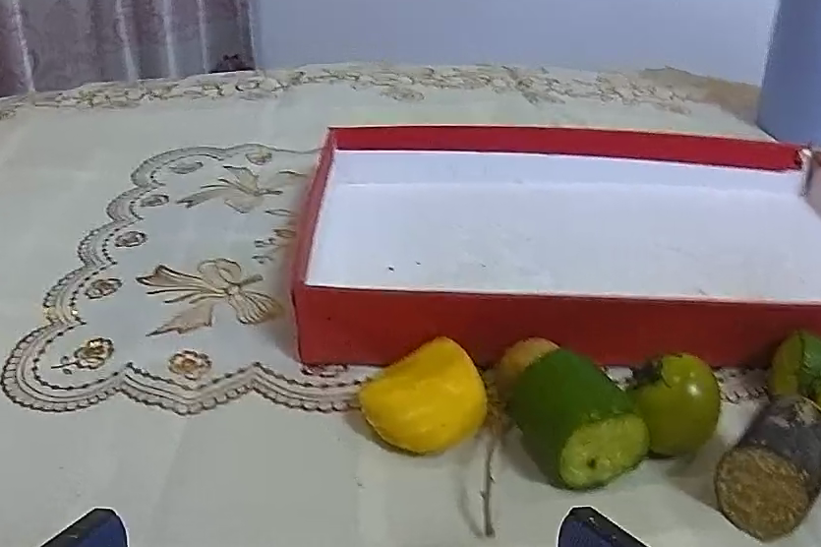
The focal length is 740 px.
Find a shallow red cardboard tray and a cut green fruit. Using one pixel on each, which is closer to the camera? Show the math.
Shallow red cardboard tray: pixel (609, 244), depth: about 35.4 cm
Cut green fruit: pixel (582, 431), depth: about 20.9 cm
Compare the depths: 20.9 < 35.4
Answer: cut green fruit
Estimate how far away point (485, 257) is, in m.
0.345
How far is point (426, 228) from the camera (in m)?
0.371
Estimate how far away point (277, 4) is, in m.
1.298
